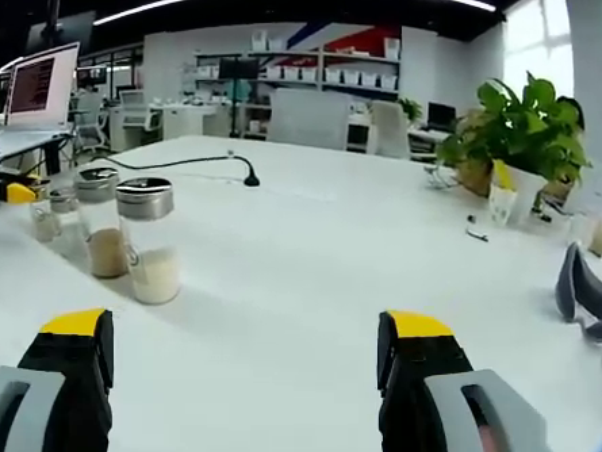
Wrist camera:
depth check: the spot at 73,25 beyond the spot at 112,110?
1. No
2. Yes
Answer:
1.
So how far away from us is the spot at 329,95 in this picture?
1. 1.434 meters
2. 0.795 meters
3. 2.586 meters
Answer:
1.
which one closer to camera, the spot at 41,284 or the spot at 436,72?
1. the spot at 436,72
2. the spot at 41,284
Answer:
2.
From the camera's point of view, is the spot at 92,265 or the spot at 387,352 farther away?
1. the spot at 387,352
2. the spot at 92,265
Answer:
2.
